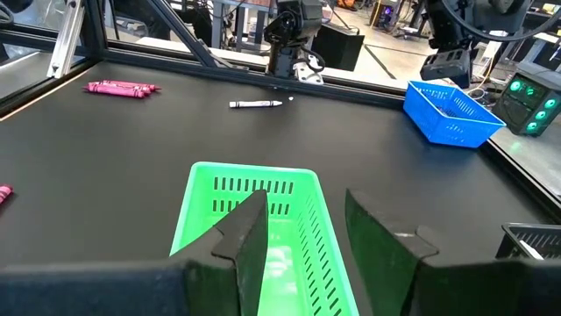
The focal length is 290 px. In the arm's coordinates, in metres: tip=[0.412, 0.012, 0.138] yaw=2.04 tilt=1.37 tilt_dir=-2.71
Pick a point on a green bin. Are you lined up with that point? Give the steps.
Green bin: at (307, 290)
Where the gripper would land if lowered vertically: below the picture
Gap right in the picture ≈ 0.033 m
Gap up in the picture ≈ 0.053 m
Picture right, in the arm's axes = (cos(yaw), sin(yaw)) = (cos(2.04), sin(2.04)) = (-0.452, 0.892)
Picture up, in the arm's axes = (-sin(yaw), cos(yaw)) = (-0.892, -0.452)
Move = gap right × picture right + gap up × picture up = 0.033 × (-0.452, 0.892) + 0.053 × (-0.892, -0.452) = (-0.062, 0.005) m
Target = tip + move = (0.412, 0.012) + (-0.062, 0.005) = (0.350, 0.017) m
Distance to move = √((-0.062)² + 0.005²) = 0.062 m
Lined up (within 0.02 m)? 0.062 ≥ 0.02, so no
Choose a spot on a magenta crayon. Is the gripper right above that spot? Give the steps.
Magenta crayon: at (106, 89)
Where the gripper would land if lowered vertically: below the picture
Gap right in the picture ≈ -0.262 m
Gap up in the picture ≈ 0.345 m
Picture right, in the arm's axes = (cos(yaw), sin(yaw)) = (cos(2.04), sin(2.04)) = (-0.452, 0.892)
Picture up, in the arm's axes = (-sin(yaw), cos(yaw)) = (-0.892, -0.452)
Move = gap right × picture right + gap up × picture up = -0.262 × (-0.452, 0.892) + 0.345 × (-0.892, -0.452) = (-0.189, -0.390) m
Target = tip + move = (0.412, 0.012) + (-0.189, -0.390) = (0.223, -0.378) m
Distance to move = √((-0.189)² + (-0.390)²) = 0.433 m
Lined up (within 0.02 m)? 0.433 ≥ 0.02, so no
